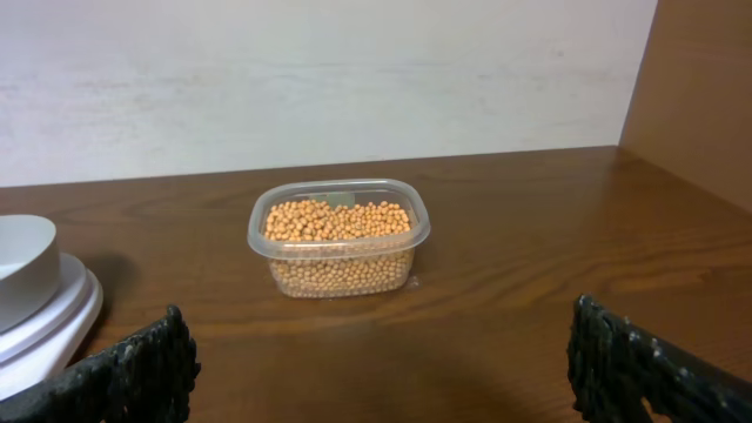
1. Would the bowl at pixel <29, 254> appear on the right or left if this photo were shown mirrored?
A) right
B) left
A)
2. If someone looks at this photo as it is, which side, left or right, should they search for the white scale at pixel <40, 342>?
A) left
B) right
A)
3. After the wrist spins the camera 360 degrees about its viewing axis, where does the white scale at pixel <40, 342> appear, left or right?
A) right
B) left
B)
